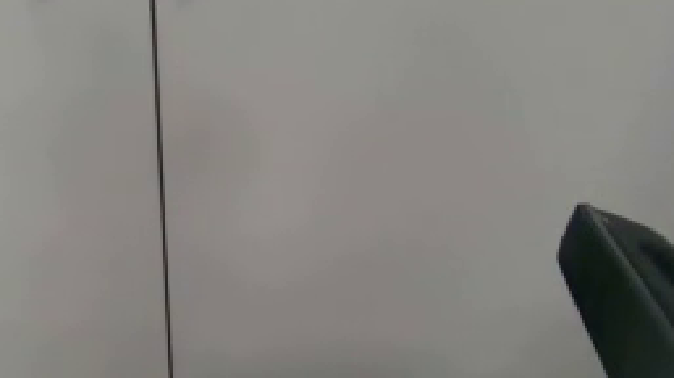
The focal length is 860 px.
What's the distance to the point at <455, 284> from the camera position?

approx. 65 centimeters

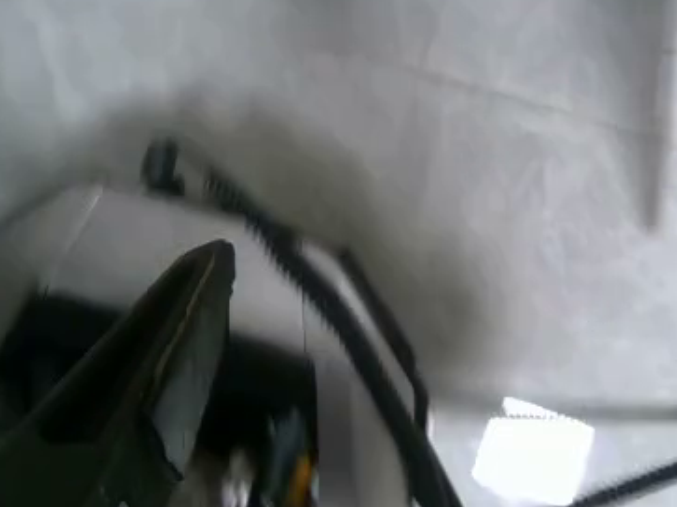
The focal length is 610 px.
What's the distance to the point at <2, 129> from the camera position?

approx. 83 centimeters

